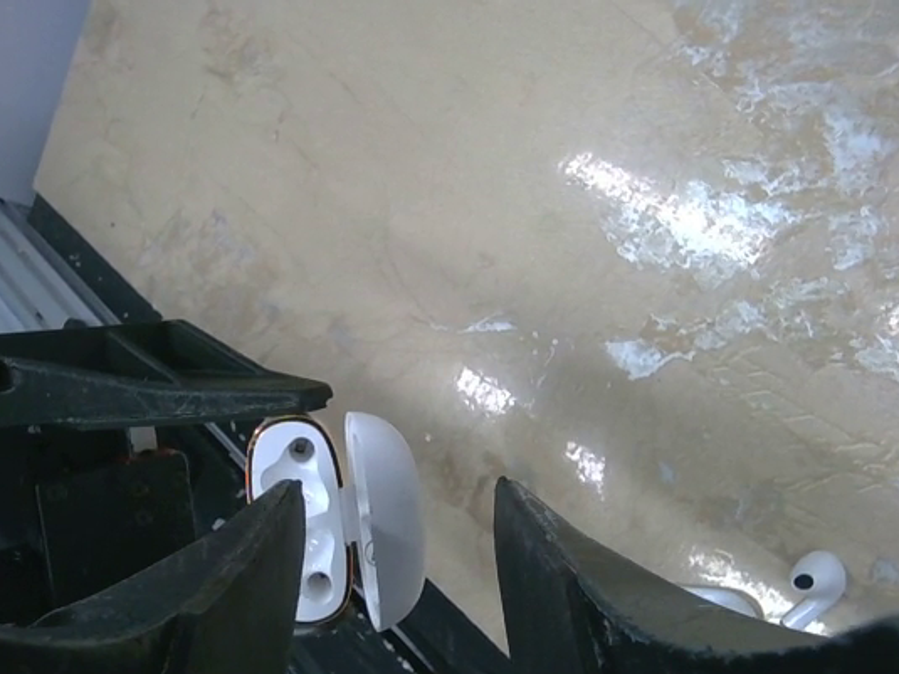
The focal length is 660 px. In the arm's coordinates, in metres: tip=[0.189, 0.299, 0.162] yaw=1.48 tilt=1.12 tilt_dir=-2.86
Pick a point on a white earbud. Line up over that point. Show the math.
White earbud: at (817, 575)
Where the gripper would land: (400, 493)
Gap right in the picture ≈ 0.068 m
Gap up in the picture ≈ -0.029 m
Picture right, in the arm's axes = (cos(yaw), sin(yaw)) = (cos(1.48), sin(1.48)) = (0.091, 0.996)
Picture up, in the arm's axes = (-sin(yaw), cos(yaw)) = (-0.996, 0.091)
Move = gap right · picture right + gap up · picture up = 0.068 · (0.091, 0.996) + (-0.029) · (-0.996, 0.091) = (0.035, 0.065) m
Goal = tip + move = (0.189, 0.299) + (0.035, 0.065) = (0.224, 0.364) m
Distance to move = √(0.035² + 0.065²) = 0.074 m
Lined up to begin with (within 0.02 m)? 0.074 ≥ 0.02, so no
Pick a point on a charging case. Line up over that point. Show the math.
Charging case: at (368, 520)
Where the gripper would land: (400, 493)
Gap right in the picture ≈ -0.005 m
Gap up in the picture ≈ -0.007 m
Picture right, in the arm's axes = (cos(yaw), sin(yaw)) = (cos(1.48), sin(1.48)) = (0.091, 0.996)
Picture up, in the arm's axes = (-sin(yaw), cos(yaw)) = (-0.996, 0.091)
Move = gap right · picture right + gap up · picture up = -0.005 · (0.091, 0.996) + (-0.007) · (-0.996, 0.091) = (0.007, -0.006) m
Goal = tip + move = (0.189, 0.299) + (0.007, -0.006) = (0.196, 0.293) m
Distance to move = √(0.007² + (-0.006)²) = 0.009 m
Lined up to begin with (within 0.02 m)? 0.009 < 0.02, so yes
